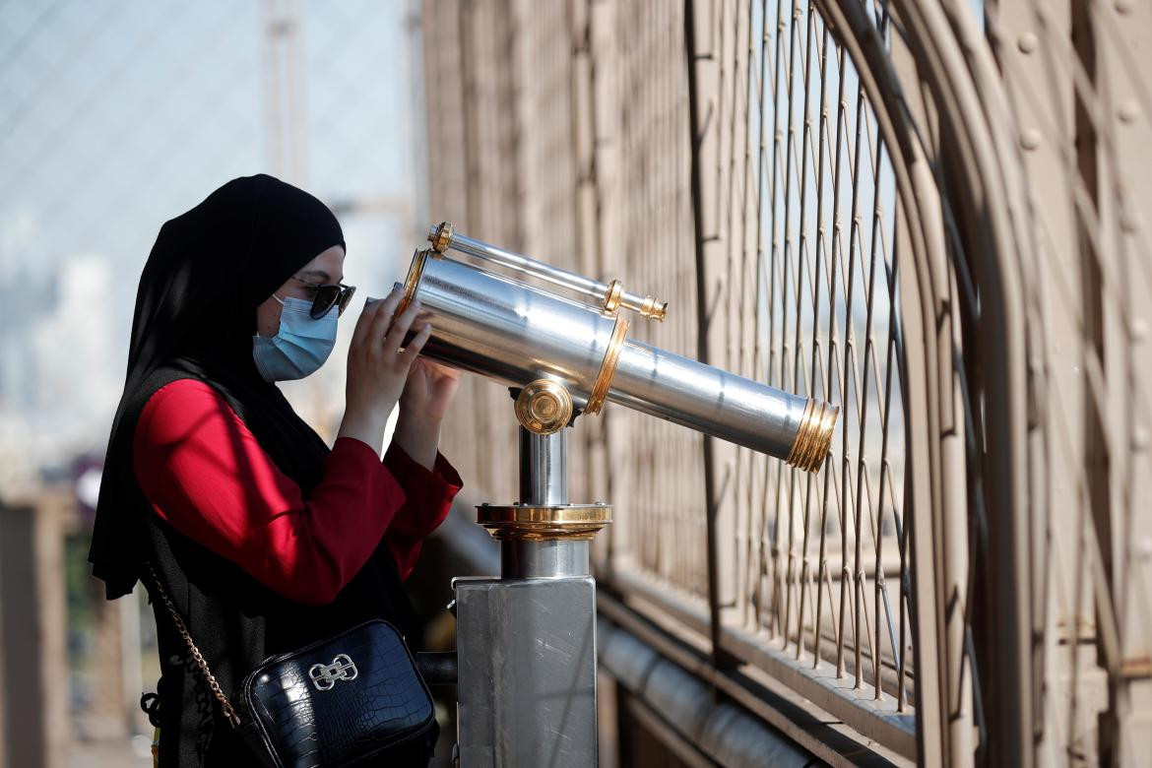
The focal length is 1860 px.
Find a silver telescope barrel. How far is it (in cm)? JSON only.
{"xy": [602, 361], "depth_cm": 208.3}
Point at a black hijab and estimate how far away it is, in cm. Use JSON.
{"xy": [210, 340], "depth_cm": 221.4}
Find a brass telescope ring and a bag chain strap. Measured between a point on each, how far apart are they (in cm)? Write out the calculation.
Brass telescope ring: pixel (543, 521), depth ≈ 208.4 cm
Bag chain strap: pixel (196, 653), depth ≈ 208.3 cm
Difference across the image ≈ 41.6 cm
Depth difference = 208.4 − 208.3 = 0.1 cm
Straight-line distance = √(difference across the image² + depth difference²) = √(41.6² + 0.1²) = 41.6 cm
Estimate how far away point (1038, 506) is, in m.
1.614
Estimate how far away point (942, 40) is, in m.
1.660
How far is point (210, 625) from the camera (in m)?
2.101
